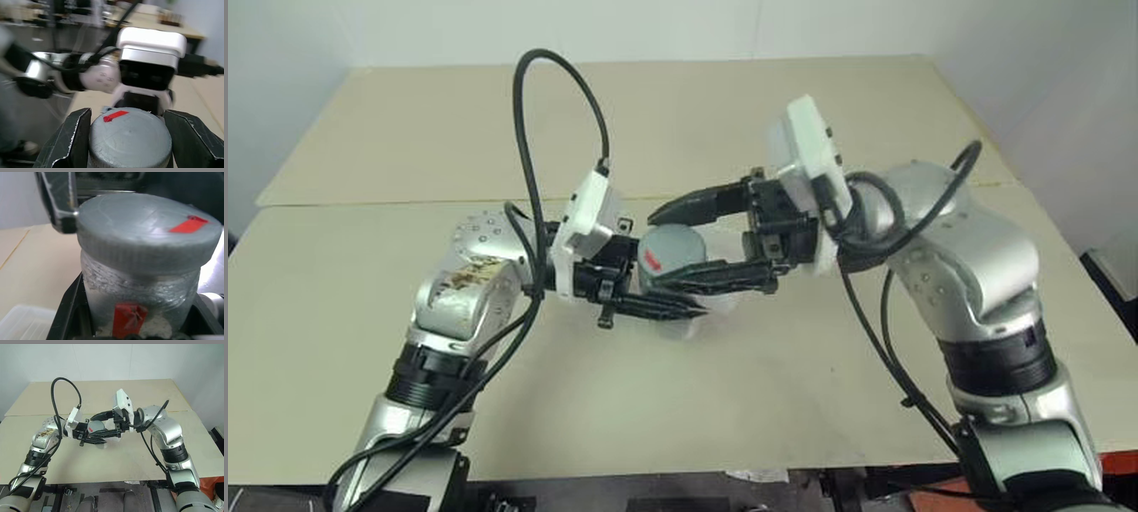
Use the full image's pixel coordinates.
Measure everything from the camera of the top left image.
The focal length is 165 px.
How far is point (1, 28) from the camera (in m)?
0.24
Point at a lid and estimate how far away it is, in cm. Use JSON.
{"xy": [129, 143], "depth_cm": 8.2}
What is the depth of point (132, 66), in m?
0.12
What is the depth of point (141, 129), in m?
0.09
